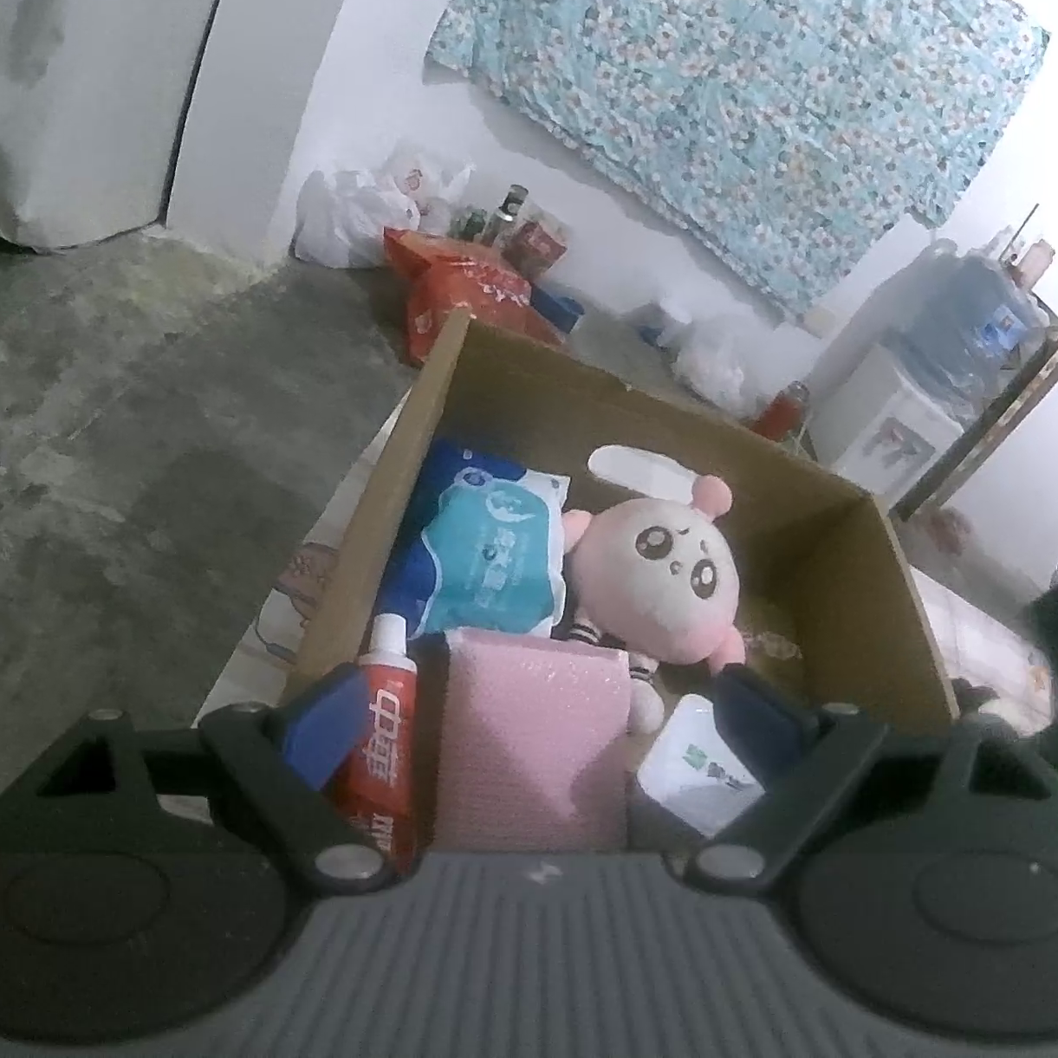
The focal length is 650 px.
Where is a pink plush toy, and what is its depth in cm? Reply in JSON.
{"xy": [653, 574], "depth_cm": 32.6}
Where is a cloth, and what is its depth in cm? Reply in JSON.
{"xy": [783, 94], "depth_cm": 126.0}
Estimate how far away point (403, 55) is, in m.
1.191
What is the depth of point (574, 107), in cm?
137.3
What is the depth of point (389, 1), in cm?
96.6
